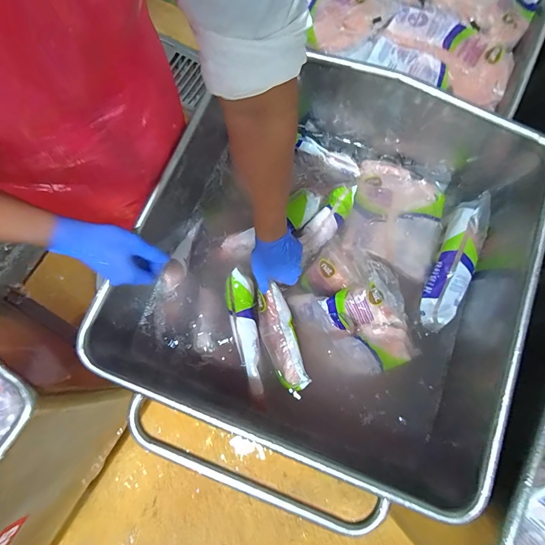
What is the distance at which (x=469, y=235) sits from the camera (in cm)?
74.1

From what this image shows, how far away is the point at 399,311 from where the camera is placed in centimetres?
74.0

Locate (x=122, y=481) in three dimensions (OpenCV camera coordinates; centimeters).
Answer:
(-48.0, 67.0, 111.0)

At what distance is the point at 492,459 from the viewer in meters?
0.503

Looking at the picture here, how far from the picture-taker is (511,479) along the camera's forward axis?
0.502 meters

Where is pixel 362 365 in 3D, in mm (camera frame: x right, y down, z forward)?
(199, 205, 758)

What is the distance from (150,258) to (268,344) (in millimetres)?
335

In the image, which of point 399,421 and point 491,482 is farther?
point 399,421

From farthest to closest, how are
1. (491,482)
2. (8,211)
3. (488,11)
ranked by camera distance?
(488,11) → (491,482) → (8,211)

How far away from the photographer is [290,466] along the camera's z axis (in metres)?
1.125

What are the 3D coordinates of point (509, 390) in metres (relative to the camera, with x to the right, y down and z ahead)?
(0.362, 0.180, 0.522)

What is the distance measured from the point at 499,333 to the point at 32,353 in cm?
104.6

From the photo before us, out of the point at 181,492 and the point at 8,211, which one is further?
the point at 181,492

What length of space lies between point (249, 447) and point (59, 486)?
555 mm

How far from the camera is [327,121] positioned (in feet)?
2.715

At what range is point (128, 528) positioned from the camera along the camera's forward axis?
1076 millimetres

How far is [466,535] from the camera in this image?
539 mm

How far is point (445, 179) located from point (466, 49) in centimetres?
27.1

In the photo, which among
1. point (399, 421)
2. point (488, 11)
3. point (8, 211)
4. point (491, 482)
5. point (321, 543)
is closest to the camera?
point (8, 211)

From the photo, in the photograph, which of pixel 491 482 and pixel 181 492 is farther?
pixel 181 492

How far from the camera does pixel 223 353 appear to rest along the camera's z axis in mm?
744

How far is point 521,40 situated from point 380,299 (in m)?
0.685

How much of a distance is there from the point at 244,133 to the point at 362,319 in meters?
0.488
